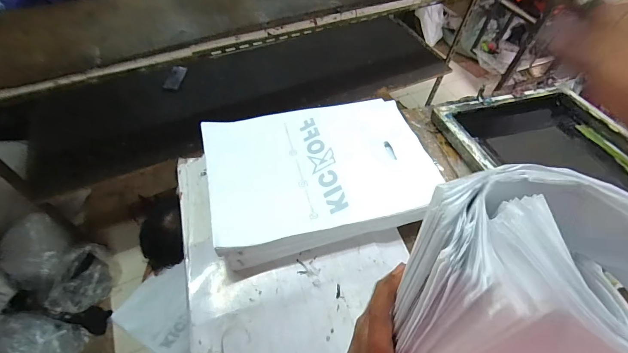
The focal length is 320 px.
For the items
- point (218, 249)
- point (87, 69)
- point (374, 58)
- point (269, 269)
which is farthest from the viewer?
point (374, 58)

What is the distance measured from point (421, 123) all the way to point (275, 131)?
1.474 feet

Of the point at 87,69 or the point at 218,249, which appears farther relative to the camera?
the point at 87,69

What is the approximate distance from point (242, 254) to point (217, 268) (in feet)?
0.197

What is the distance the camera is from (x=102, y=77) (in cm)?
112.8

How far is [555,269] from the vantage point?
152 millimetres

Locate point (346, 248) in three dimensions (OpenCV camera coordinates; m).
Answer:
(0.070, 0.155, 0.695)

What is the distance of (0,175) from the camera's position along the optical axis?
4.141 feet

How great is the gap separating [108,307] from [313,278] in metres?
1.263

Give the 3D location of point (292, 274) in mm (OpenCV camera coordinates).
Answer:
(-45, 202, 664)

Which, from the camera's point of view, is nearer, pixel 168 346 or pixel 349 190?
pixel 349 190

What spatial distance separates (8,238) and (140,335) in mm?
632

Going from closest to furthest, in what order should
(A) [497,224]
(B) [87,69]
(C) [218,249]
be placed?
(A) [497,224] < (C) [218,249] < (B) [87,69]

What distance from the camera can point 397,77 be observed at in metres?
1.640

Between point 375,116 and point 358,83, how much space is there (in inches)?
33.55

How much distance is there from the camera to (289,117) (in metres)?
0.863

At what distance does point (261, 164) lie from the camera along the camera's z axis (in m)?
0.755

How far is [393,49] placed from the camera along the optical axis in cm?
158.2

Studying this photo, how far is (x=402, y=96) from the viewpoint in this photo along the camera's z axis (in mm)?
1673

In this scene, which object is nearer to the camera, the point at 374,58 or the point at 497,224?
the point at 497,224

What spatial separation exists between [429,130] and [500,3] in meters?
1.853

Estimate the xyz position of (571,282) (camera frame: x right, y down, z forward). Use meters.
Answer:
(0.120, 0.049, 0.149)

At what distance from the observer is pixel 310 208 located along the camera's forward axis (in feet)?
2.286
